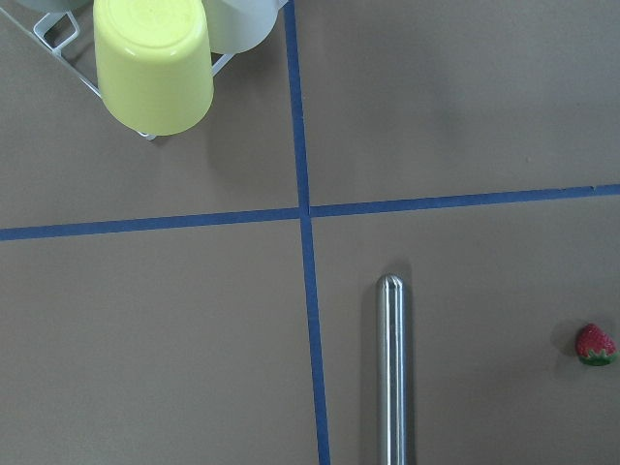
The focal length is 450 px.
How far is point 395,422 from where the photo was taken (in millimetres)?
383

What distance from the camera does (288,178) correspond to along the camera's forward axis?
1.293ft

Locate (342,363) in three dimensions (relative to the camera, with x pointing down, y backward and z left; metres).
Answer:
(0.112, -0.394, -0.028)

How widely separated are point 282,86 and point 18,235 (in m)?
0.258

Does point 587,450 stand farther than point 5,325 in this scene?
Yes

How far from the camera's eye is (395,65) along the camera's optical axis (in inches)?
15.81

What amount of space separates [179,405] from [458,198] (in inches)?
11.93

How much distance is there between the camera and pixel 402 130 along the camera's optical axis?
1.315 feet

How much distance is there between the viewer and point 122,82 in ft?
0.840

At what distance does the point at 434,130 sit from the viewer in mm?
403

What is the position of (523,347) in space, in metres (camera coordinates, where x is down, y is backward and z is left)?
(0.101, -0.404, -0.191)

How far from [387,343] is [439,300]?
0.061 m

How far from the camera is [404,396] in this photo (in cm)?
38.7

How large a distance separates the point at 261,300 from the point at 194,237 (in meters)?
0.079

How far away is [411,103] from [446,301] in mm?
180

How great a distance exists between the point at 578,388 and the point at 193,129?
0.415m

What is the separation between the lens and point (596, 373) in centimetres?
40.7

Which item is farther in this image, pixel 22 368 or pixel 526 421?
pixel 526 421

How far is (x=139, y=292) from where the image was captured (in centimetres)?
38.5

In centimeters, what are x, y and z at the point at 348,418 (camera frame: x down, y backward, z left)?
(16.0, -39.3, -3.3)
